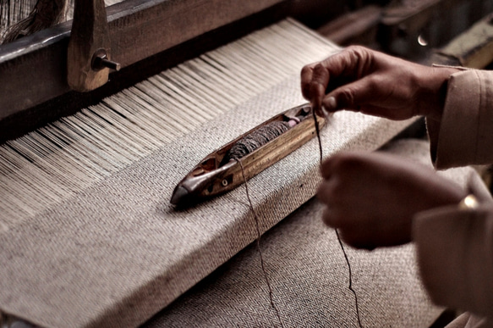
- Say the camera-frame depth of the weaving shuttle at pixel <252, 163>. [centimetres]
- It's about 119.7 cm away.
